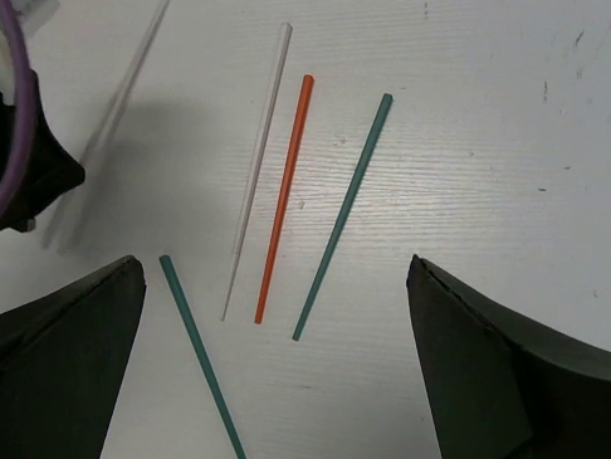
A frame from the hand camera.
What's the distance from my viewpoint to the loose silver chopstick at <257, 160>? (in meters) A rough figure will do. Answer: Maybe 0.37 m.
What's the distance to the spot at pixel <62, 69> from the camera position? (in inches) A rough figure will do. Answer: Estimated at 17 in.
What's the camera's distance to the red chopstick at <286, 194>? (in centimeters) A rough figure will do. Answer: That's 37 cm.
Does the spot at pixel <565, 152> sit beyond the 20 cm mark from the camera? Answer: Yes.
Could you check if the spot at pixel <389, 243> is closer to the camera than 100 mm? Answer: No.
